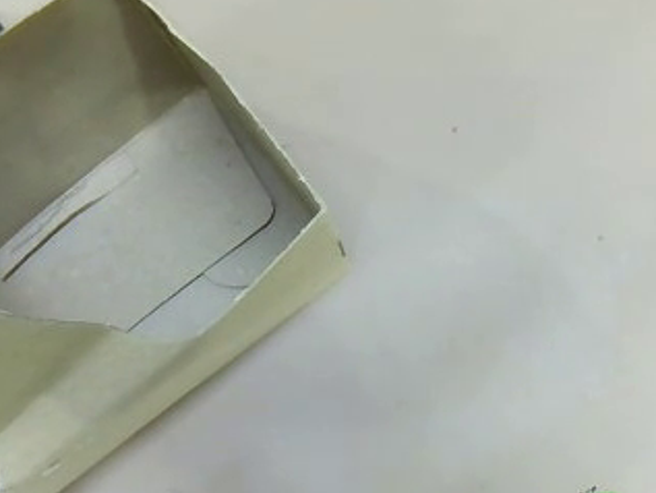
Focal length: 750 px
(1) Estimate depth: the brown carrier at (94, 303).
Solution: 9.8 inches
(2) depth from camera for the spot at (476, 262)
Solution: 9.3 inches
(3) In this picture, how far from the camera is the spot at (32, 288)?
Solution: 9.9 inches
(4) More than 7 inches between the camera and the spot at (528, 288)? True or false?
Solution: True
(5) How far apart, point to point, are the spot at (586, 274) and the brown carrier at (94, 303)?
Solution: 6.5 inches
(6) How far away does the spot at (586, 274) sit from the point where this was shot?
Solution: 9.1 inches
(7) how far away is the spot at (48, 131) from the camera in this shot
Solution: 8.6 inches
(8) What's the spatial distance between the spot at (48, 131) and the spot at (371, 36)?
Solution: 4.4 inches
